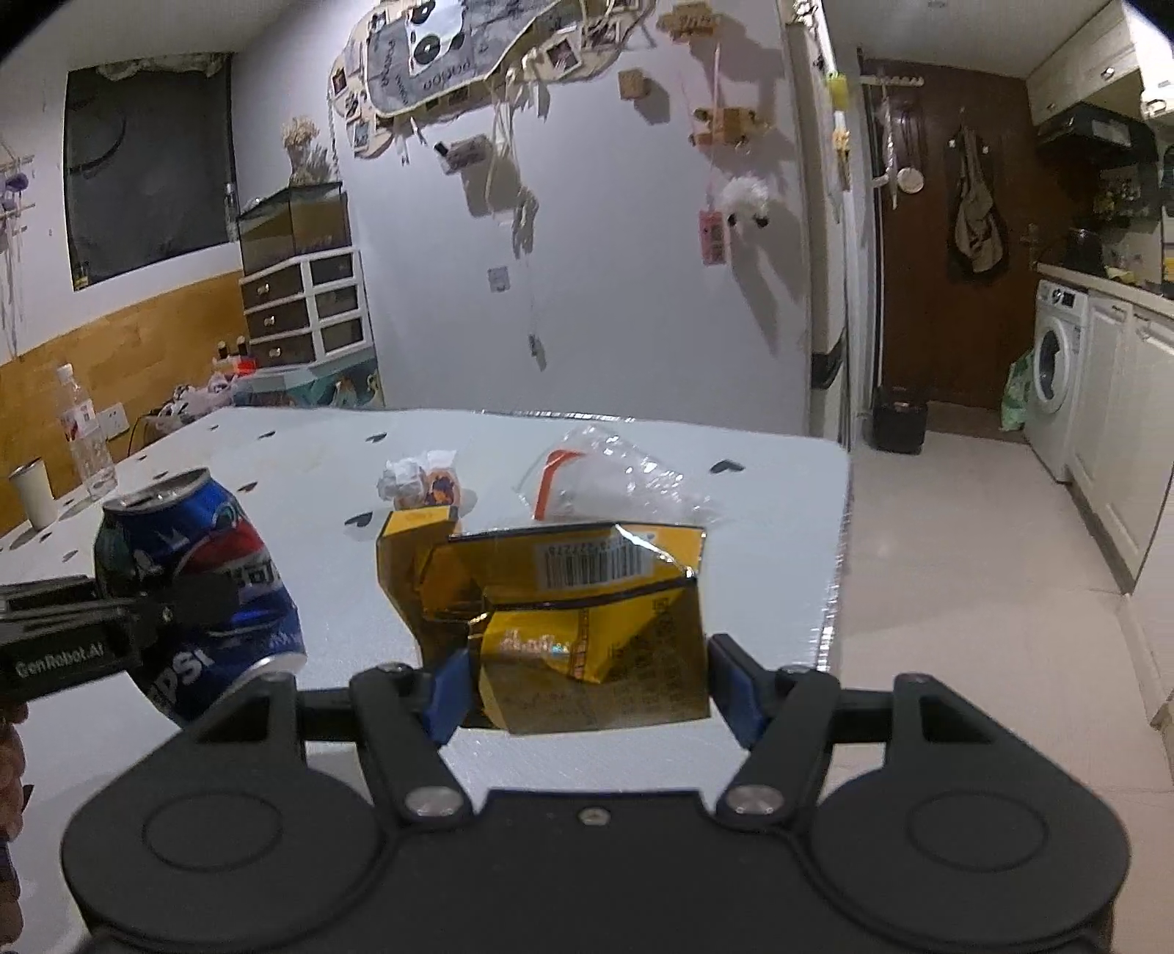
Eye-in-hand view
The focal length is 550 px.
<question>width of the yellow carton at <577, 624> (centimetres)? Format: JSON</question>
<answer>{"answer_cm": 4.9}</answer>
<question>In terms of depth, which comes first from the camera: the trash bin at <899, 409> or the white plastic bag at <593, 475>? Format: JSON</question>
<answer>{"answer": "white plastic bag"}</answer>
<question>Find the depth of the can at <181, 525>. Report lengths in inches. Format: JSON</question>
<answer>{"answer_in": 6.3}</answer>
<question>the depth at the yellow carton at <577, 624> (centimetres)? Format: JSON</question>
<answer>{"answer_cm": 12.1}</answer>
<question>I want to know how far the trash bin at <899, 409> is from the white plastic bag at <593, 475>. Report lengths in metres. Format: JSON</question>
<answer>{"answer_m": 2.216}</answer>
